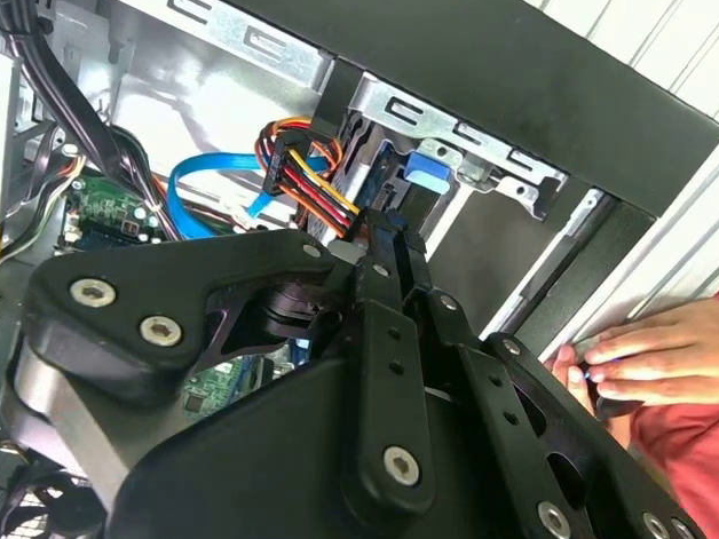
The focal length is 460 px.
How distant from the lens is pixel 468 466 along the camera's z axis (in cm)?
7.7

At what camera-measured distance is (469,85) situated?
0.139 m

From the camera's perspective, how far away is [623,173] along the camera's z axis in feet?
0.516

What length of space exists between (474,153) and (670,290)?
1.155 feet

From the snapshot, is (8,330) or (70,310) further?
(8,330)

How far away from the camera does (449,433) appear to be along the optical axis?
0.272 ft

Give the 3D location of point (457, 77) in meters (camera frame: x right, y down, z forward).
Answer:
(0.030, -0.058, 0.138)

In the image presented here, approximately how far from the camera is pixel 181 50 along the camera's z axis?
281mm

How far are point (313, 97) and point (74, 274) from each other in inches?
10.25

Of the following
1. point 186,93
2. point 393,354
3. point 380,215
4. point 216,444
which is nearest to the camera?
point 216,444

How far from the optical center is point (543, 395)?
104 mm

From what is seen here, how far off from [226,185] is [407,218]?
19.1 centimetres

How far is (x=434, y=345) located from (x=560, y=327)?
0.108m

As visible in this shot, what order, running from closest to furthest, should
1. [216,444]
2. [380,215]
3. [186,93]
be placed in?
[216,444] → [380,215] → [186,93]

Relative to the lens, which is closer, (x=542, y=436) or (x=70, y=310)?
(x=70, y=310)

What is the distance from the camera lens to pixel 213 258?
0.089 meters

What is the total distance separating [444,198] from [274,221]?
0.183 metres

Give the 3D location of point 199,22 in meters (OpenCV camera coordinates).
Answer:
(-0.046, -0.071, 0.128)

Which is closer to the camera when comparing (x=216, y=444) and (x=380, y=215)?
(x=216, y=444)

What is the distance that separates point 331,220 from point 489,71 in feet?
0.238

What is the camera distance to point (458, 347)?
0.101m

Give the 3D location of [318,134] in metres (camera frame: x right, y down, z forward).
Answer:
(-0.013, -0.045, 0.150)

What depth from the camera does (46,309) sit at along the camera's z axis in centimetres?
6.3
